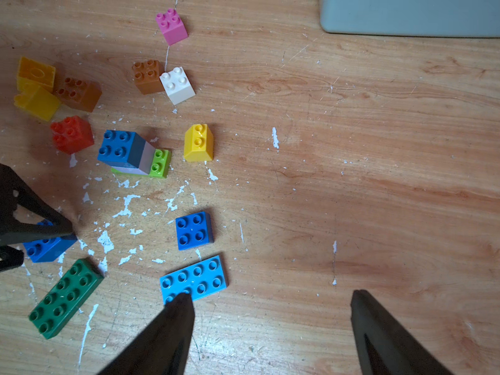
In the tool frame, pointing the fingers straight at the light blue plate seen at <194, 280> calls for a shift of 8.1 centimeters left and 9.2 centimeters down.
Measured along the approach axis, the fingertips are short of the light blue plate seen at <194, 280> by 8.8 centimeters.
